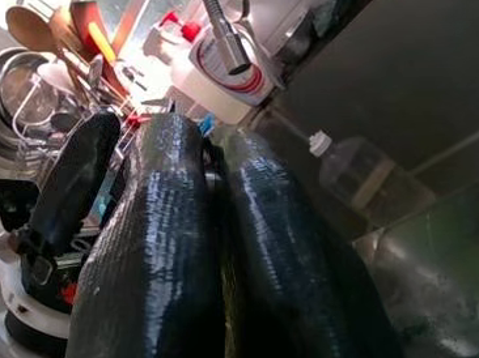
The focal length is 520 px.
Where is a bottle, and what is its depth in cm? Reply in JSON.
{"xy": [359, 174], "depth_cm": 63.4}
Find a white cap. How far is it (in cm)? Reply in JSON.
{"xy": [318, 141], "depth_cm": 64.3}
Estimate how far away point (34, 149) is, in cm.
91.2
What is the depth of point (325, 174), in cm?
65.0
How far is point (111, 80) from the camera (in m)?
0.92
